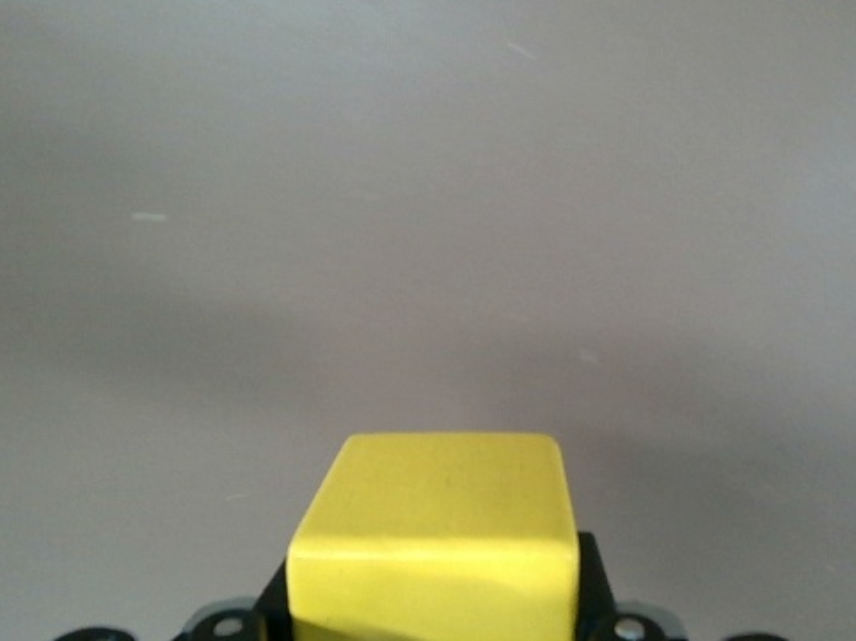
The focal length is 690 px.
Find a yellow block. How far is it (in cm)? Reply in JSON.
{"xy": [432, 551], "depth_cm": 12.2}
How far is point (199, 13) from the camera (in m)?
0.31
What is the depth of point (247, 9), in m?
0.31
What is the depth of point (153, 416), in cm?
35.0
